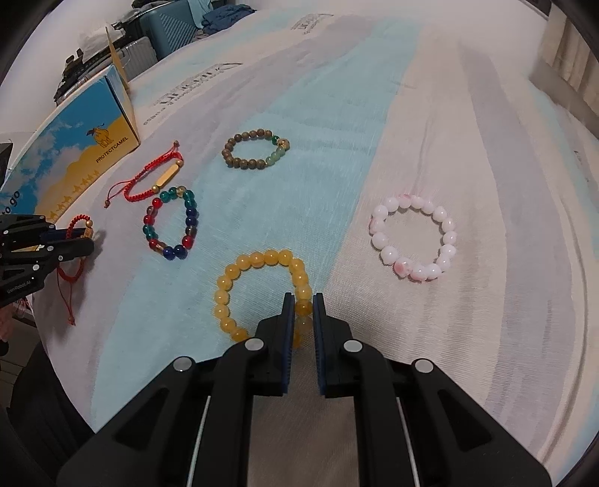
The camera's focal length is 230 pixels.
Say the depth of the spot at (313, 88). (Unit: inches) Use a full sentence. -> From the viewpoint of this photo, the spot at (313, 88) is 11.0 inches away.
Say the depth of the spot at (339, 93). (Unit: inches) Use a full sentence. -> From the viewpoint of this photo, the spot at (339, 93) is 10.7 inches away.
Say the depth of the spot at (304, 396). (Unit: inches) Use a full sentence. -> From the viewpoint of this photo, the spot at (304, 396) is 4.5 inches away.
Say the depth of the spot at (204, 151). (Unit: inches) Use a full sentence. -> From the viewpoint of this photo, the spot at (204, 151) is 8.3 inches away.
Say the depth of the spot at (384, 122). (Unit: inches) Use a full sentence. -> From the viewpoint of this photo, the spot at (384, 122) is 9.2 inches away.
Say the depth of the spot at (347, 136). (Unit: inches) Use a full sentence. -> From the viewpoint of this photo, the spot at (347, 136) is 8.5 inches away.
